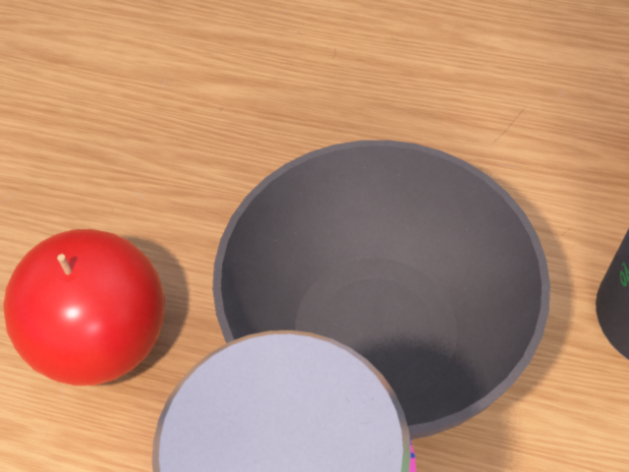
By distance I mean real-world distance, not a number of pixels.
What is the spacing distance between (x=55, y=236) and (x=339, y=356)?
0.522 feet

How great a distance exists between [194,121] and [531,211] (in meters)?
0.16

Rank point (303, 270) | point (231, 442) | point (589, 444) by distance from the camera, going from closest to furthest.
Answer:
1. point (231, 442)
2. point (589, 444)
3. point (303, 270)

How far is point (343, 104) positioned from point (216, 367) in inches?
9.17

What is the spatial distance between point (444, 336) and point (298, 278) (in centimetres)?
6.3

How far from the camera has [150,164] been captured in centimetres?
42.5

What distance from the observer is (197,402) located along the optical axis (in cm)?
22.6

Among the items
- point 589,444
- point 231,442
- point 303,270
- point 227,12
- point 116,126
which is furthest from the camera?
point 227,12

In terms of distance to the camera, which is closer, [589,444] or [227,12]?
[589,444]

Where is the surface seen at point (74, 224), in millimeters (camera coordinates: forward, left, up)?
(408, 105, 5)

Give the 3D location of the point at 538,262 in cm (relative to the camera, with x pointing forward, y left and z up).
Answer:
(33.8, -8.1, -0.9)

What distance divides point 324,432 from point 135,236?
20.5 cm

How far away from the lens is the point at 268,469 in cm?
21.7

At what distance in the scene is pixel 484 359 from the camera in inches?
13.92

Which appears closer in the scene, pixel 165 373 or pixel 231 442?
pixel 231 442

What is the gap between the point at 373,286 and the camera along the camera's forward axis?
0.39m

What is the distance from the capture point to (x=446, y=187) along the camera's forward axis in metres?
0.37

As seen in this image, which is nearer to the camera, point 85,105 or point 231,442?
point 231,442

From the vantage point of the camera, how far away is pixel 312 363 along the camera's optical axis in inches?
9.10

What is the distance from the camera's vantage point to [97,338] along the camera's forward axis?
330 mm

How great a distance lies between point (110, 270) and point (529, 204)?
18.5cm

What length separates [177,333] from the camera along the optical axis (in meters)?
0.38

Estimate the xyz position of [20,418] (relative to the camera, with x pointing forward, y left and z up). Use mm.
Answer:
(363, 114, -71)
